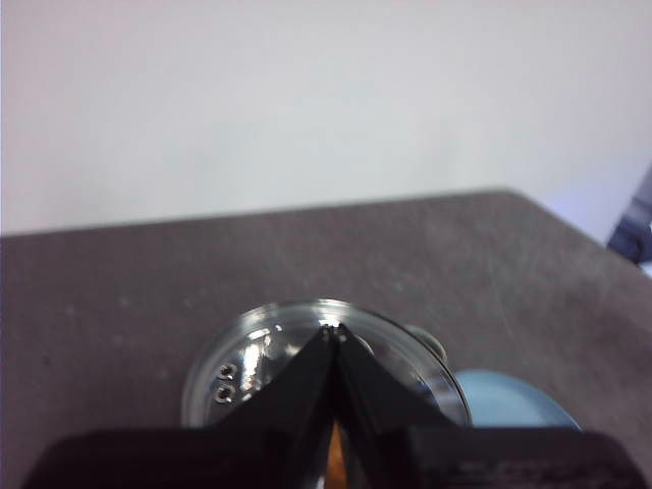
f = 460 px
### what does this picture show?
A dark gripper over a shiny round object on a dark brown table, with a light blue round item beside it and a pale background.

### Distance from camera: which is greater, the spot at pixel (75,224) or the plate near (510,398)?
spot at pixel (75,224)

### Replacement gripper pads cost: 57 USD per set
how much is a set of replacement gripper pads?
A set costs 57 USD.

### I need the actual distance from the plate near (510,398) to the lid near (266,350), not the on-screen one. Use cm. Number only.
34.8

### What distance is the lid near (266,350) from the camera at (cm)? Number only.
44.5

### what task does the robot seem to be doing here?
It seems to be reaching for or handling the round, shiny item on the table.

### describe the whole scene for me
A dark gripper reaches in from the bottom of the frame over a round, shiny, see-through object with a metallic-looking rim, with something orange visible near the gripper. A light blue round item sits to the right on a dark brown table. Behind the table is a plain pale wall or backdrop.

